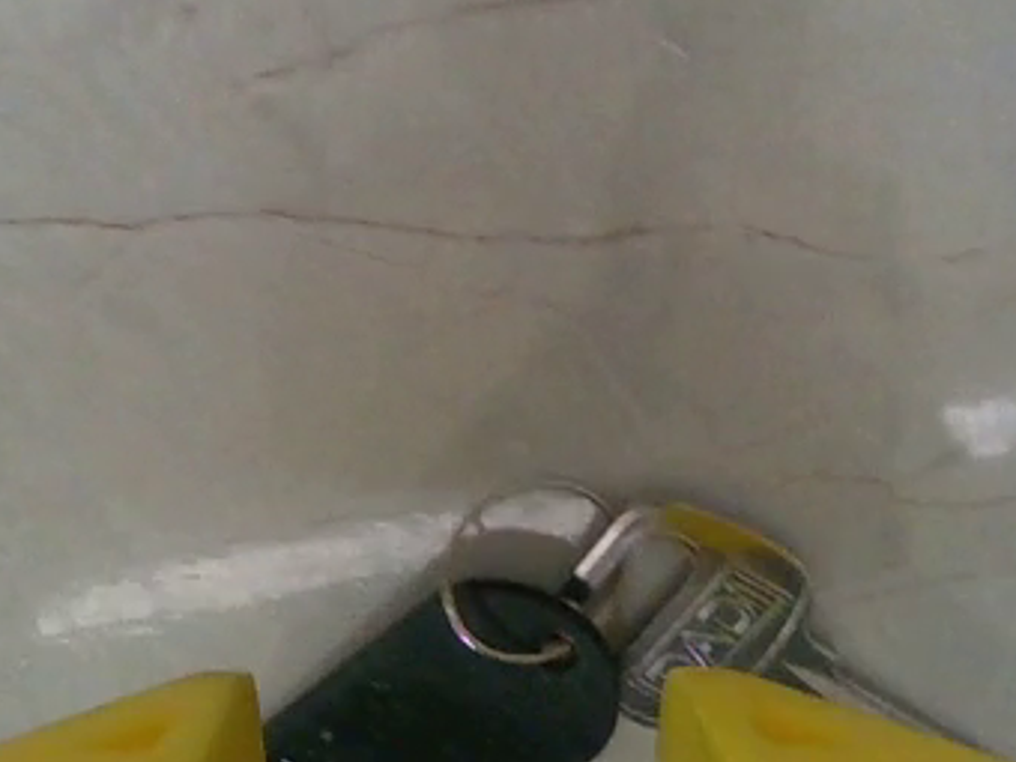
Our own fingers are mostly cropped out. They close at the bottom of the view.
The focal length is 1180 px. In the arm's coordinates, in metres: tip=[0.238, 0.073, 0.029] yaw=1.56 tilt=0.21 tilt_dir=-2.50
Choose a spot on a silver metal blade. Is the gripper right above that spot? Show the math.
Silver metal blade: at (841, 676)
Spot straight below the gripper: (473, 636)
Offset right in the picture ≈ 0.034 m
Offset up in the picture ≈ -0.006 m
Picture right, in the arm's axes = (cos(yaw), sin(yaw)) = (cos(1.56), sin(1.56)) = (0.011, 1.000)
Picture up, in the arm's axes = (-sin(yaw), cos(yaw)) = (-1.000, 0.011)
Move = offset right × picture right + offset up × picture up = 0.034 × (0.011, 1.000) + (-0.006) × (-1.000, 0.011) = (0.006, 0.034) m
Goal = tip + move = (0.238, 0.073) + (0.006, 0.034) = (0.244, 0.107) m
Length of the move = √(0.006² + 0.034²) = 0.035 m
Lined up (within 0.02 m)? 0.035 ≥ 0.02, so no
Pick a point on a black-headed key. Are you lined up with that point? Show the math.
Black-headed key: at (437, 733)
Spot straight below the gripper: (473, 636)
Offset right in the picture ≈ -0.004 m
Offset up in the picture ≈ -0.011 m
Picture right, in the arm's axes = (cos(yaw), sin(yaw)) = (cos(1.56), sin(1.56)) = (0.011, 1.000)
Picture up, in the arm's axes = (-sin(yaw), cos(yaw)) = (-1.000, 0.011)
Move = offset right × picture right + offset up × picture up = -0.004 × (0.011, 1.000) + (-0.011) × (-1.000, 0.011) = (0.011, -0.004) m
Goal = tip + move = (0.238, 0.073) + (0.011, -0.004) = (0.249, 0.069) m
Length of the move = √(0.011² + (-0.004)²) = 0.012 m
Lined up (within 0.02 m)? 0.012 < 0.02, so yes
